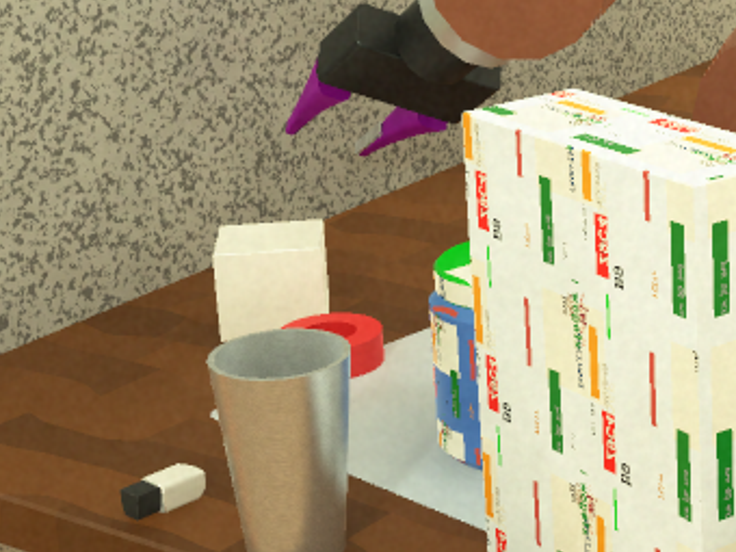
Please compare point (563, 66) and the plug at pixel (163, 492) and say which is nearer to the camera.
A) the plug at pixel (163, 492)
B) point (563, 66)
A
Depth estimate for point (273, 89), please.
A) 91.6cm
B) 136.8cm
B
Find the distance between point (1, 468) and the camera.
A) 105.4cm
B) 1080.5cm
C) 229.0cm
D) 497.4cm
A
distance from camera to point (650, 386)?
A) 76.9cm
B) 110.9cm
A
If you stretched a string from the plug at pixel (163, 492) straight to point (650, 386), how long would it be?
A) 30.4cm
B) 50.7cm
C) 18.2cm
A
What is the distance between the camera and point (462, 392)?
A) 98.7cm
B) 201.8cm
A
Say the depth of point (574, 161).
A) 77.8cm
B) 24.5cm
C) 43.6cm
A
